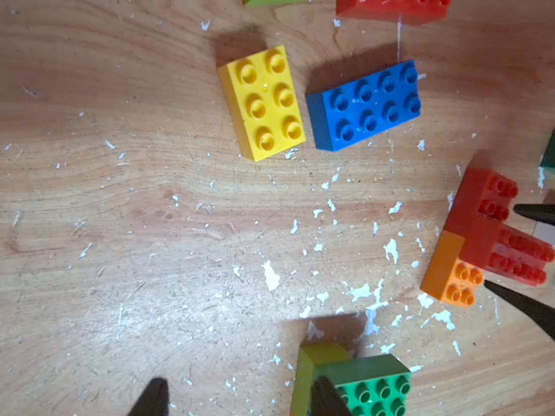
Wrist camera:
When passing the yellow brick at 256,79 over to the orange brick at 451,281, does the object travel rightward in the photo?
Yes

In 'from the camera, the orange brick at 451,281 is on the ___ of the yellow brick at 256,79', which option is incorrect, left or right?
Left

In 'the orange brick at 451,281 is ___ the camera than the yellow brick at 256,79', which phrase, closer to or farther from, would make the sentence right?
Farther from

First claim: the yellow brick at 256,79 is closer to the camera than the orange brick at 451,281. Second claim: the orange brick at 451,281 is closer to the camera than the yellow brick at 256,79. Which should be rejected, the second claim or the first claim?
The second claim

